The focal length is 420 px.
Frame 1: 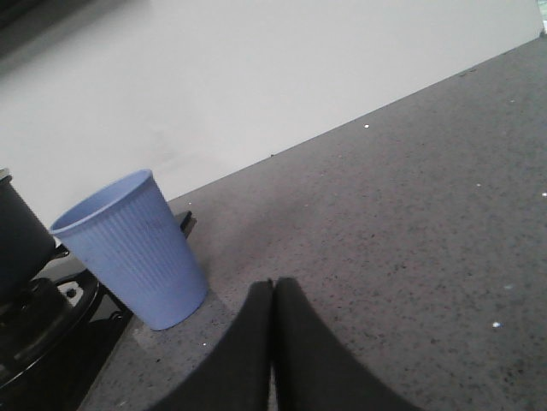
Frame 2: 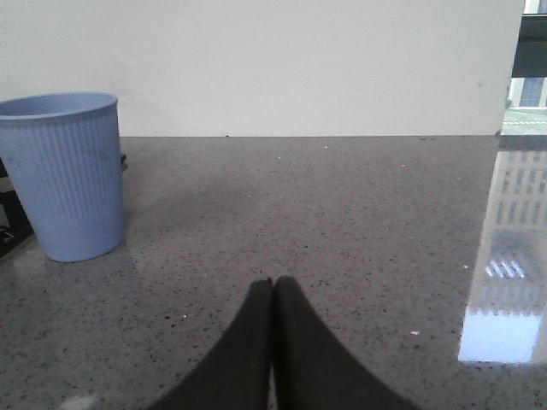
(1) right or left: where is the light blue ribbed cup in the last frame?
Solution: left
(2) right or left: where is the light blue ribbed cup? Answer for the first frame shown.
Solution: left
